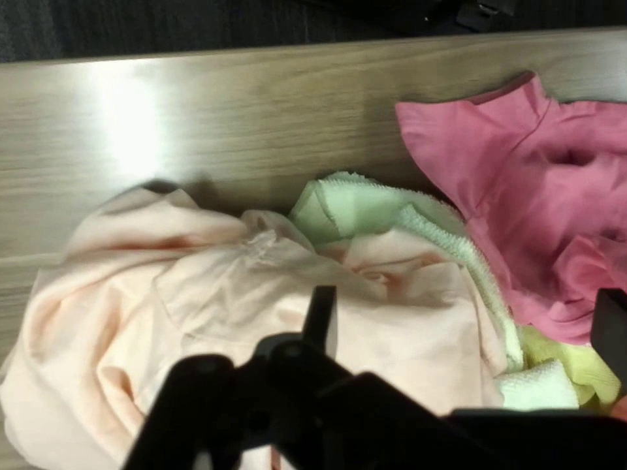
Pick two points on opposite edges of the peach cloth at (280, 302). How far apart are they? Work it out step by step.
True size ≈ 24.9 cm
Edges: (13, 346), (467, 272)
Apparent size = √((467 - 13)² + (346 - 272)²) = 460 px
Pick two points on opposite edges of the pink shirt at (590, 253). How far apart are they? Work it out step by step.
True size ≈ 15.2 cm
Edges: (582, 344), (605, 102)
Apparent size = √((605 - 582)² + (344 - 102)²) = 243 px
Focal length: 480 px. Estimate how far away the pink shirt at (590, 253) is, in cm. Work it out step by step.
Distance = focal length · true size / apparent size = 480 · 15.2 / 243 = 30.0 cm
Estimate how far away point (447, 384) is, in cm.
22.9
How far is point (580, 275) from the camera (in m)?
0.273
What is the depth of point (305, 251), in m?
0.240
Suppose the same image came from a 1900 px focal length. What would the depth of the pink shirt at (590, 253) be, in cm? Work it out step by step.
Distance = focal length · true size / apparent size = 1900 · 15.2 / 243 = 118.8 cm
